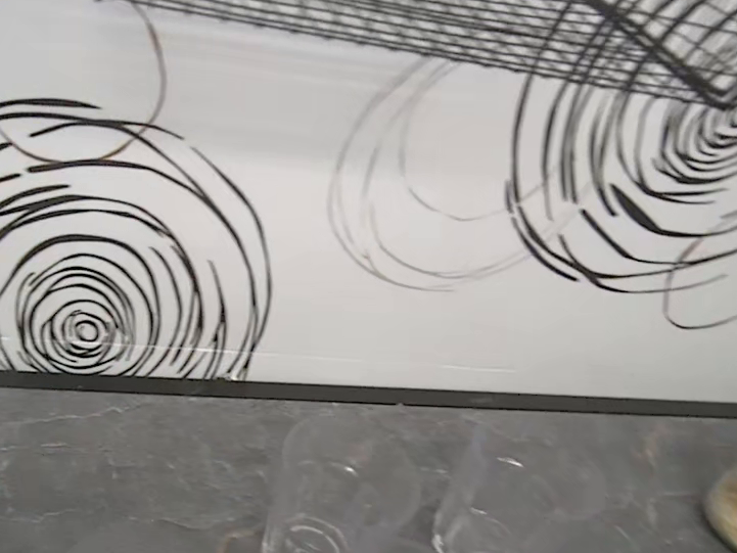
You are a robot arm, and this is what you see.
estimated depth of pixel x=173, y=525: 0.433 m
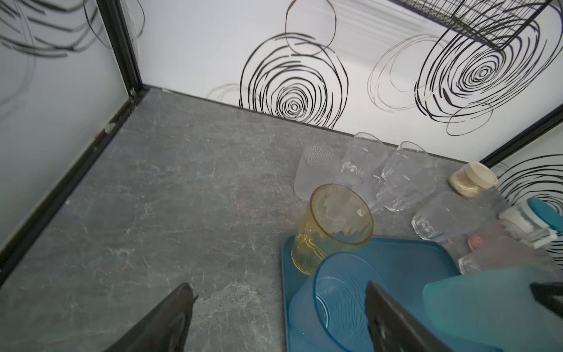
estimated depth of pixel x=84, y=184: 0.325 m
